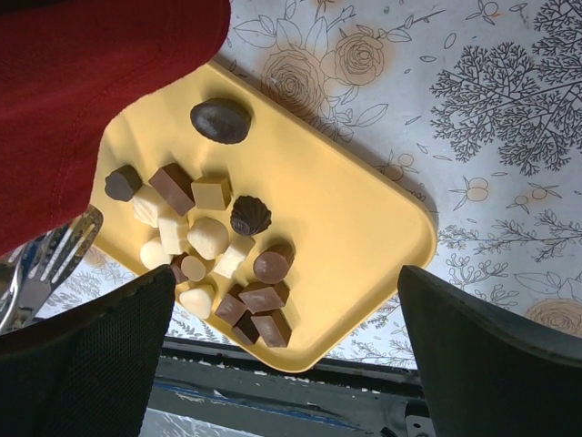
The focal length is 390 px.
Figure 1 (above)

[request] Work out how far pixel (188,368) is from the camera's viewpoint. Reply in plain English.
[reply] I'd say 452 mm.
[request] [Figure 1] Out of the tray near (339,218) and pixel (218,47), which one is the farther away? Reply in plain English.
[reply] The tray near (339,218) is farther.
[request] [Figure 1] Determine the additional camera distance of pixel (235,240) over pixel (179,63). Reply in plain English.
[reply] That's about 151 mm.
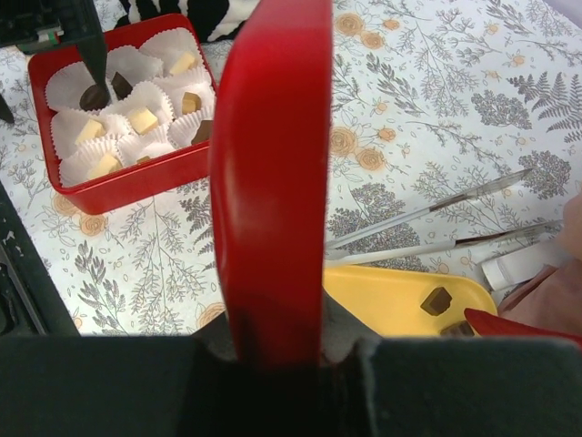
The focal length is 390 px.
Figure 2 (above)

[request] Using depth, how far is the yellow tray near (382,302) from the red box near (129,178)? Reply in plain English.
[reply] 274 mm or so.
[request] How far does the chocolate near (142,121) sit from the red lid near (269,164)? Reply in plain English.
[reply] Just about 431 mm.
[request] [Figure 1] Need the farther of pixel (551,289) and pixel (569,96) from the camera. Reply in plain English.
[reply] Pixel (551,289).
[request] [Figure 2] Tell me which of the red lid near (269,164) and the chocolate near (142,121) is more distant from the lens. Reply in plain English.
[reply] The chocolate.
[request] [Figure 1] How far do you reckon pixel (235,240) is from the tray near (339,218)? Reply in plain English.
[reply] Around 79 mm.
